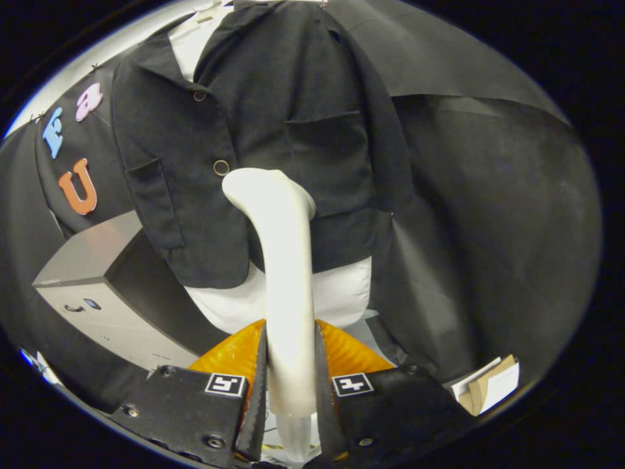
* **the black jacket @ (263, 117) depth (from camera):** 211 millimetres
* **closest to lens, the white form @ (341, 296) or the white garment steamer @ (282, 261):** the white garment steamer
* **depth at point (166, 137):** 198 millimetres
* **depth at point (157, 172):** 219 millimetres
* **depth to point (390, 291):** 994 millimetres
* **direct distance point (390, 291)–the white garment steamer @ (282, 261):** 1006 millimetres
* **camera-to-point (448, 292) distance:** 610 millimetres
